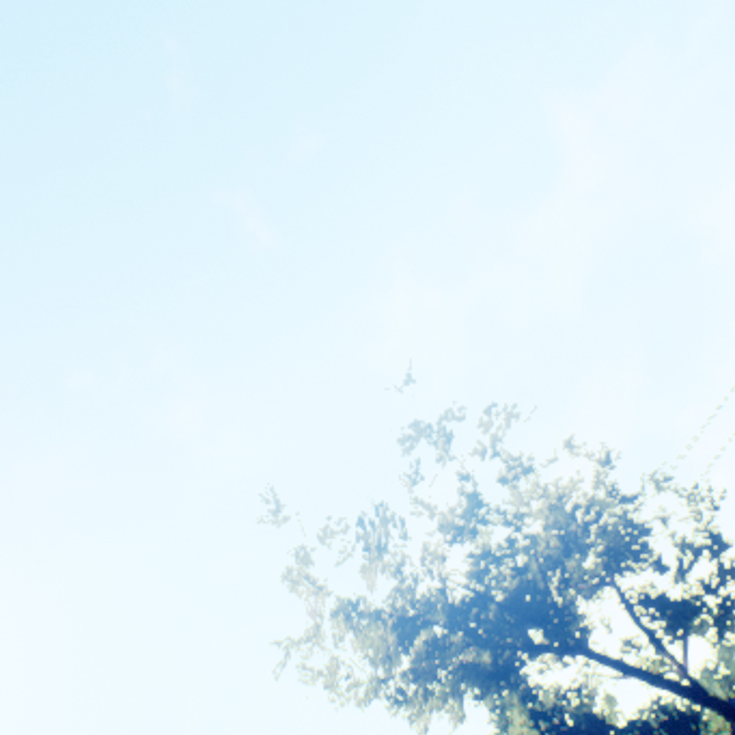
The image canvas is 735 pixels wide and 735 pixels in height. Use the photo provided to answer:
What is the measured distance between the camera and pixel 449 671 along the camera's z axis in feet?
80.6

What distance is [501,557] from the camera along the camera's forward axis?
73.4 ft

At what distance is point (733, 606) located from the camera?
72.3 feet

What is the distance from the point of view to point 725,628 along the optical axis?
2262cm

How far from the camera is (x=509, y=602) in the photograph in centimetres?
2437

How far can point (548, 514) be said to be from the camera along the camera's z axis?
73.8 ft

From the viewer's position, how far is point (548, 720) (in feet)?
221

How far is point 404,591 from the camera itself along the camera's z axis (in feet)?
69.8
